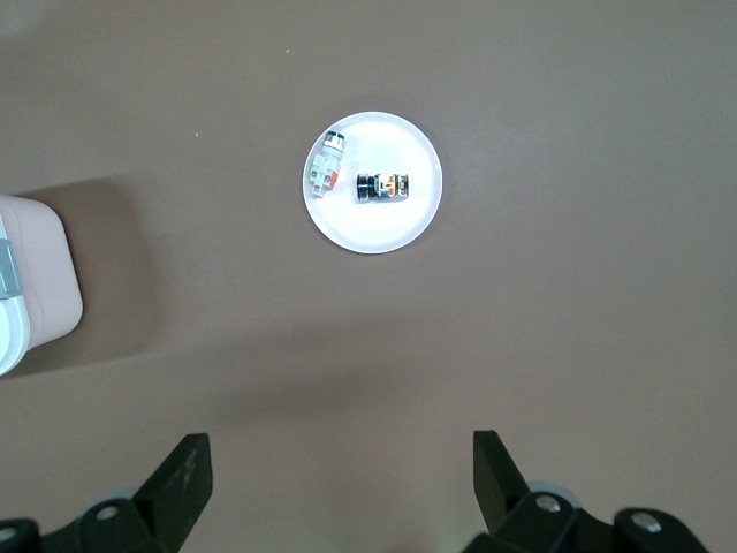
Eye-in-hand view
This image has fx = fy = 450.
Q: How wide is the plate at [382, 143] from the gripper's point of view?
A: Probably around 18.3 cm.
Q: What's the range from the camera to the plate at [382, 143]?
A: That's 59.4 cm.
